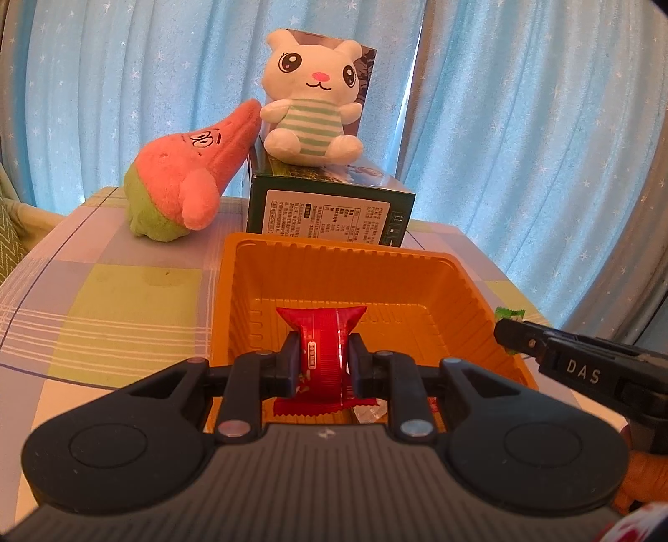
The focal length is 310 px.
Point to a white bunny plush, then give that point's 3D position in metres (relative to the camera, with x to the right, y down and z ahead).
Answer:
(313,95), at (-0.014, -0.194, 0.322)

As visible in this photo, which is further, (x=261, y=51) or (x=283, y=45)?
(x=261, y=51)

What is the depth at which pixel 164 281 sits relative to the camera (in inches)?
13.14

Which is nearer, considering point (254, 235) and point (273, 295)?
point (254, 235)

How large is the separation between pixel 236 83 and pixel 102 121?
0.42 m

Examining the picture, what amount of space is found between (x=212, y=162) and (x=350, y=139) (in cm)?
19.3

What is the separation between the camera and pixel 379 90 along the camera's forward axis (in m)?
0.54

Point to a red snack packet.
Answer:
(321, 334)

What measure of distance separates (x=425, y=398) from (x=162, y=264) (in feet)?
1.21

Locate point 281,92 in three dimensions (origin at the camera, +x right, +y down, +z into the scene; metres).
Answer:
(-0.052, -0.202, 0.325)

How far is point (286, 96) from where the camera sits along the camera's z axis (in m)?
0.33

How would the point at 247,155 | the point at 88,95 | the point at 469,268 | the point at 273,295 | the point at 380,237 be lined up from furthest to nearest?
the point at 88,95 → the point at 469,268 → the point at 247,155 → the point at 380,237 → the point at 273,295

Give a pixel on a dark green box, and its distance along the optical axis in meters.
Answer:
[329, 209], 0.365 meters

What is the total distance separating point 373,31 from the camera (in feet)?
1.57

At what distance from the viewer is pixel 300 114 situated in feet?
1.08

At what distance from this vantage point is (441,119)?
0.65 metres

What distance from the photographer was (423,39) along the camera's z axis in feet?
1.59

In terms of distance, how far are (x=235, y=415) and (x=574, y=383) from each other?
0.15 m

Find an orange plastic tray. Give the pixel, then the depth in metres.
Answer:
[467, 287], 0.331 metres

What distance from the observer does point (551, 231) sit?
0.74 meters

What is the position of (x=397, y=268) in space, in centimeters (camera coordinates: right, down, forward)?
(8.4, 0.5, 35.5)
